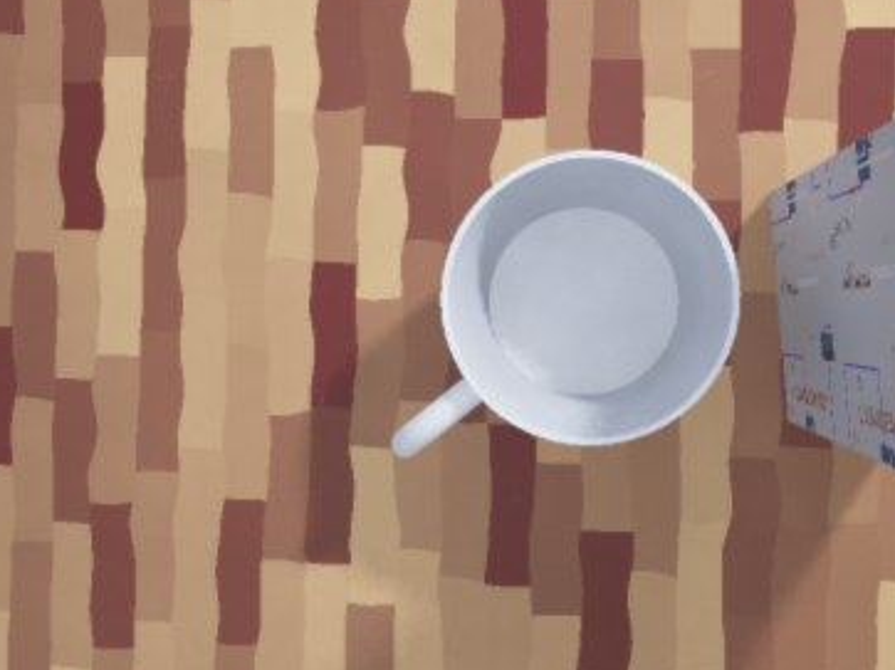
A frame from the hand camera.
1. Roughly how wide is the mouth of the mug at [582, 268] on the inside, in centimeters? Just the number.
9
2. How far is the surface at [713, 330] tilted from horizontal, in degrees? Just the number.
83
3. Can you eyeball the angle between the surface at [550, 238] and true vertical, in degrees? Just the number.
90
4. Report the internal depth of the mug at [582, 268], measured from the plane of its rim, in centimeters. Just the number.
7
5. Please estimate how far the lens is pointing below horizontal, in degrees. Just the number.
84
